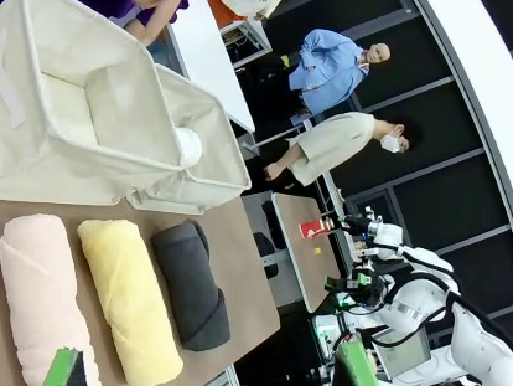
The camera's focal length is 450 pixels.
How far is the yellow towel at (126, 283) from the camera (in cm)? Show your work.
Real span ≈ 21.3 cm
Edges: (106, 221), (158, 384)
Apparent span = sqrt((158 - 106)^2 + (384 - 221)^2) = 171 px
Distance from the camera = focal length * real span / apparent span = 450 * 21.3 / 171 = 56.1 cm
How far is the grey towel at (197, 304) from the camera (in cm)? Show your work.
Real span ≈ 20.3 cm
Edges: (174, 226), (210, 348)
Apparent span = sqrt((210 - 174)^2 + (348 - 226)^2) = 127 px
Distance from the camera = focal length * real span / apparent span = 450 * 20.3 / 127 = 71.9 cm
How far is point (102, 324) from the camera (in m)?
0.566
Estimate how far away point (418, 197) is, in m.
3.959
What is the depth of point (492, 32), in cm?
332.2
